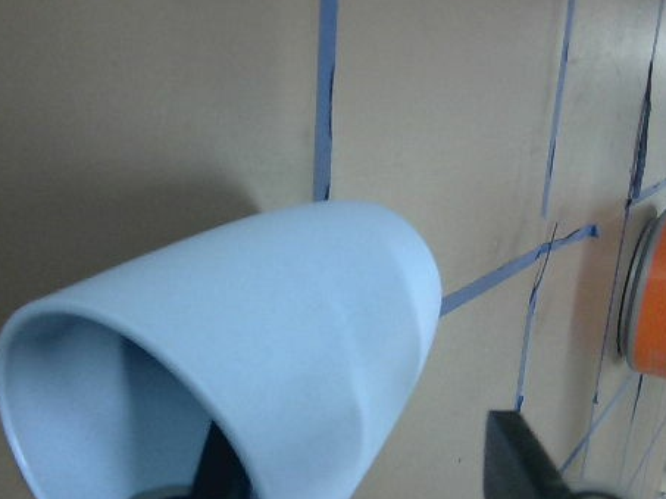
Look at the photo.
> Camera-to-pixel (x=650, y=197) range in m? Leave out the unit.
0.714
> Is pixel (x=166, y=108) more in the foreground than pixel (x=607, y=65)? Return a boolean.
True
> Does the gap between the lens and pixel (x=384, y=91) exceed 0.4 m? Return a boolean.
False
> Which is at a greater distance from the camera, pixel (x=353, y=175) or pixel (x=75, y=59)?
pixel (x=353, y=175)
> Estimate depth: pixel (x=537, y=355). [m] Leave out the unit.
0.500
> Give the 3D distance separating pixel (x=384, y=91) and pixel (x=75, y=59). [m] Leave out the unit.
0.135
> Measure how far pixel (x=607, y=65) and pixel (x=650, y=197) are from each other. [m] Leave out the unit.
0.263
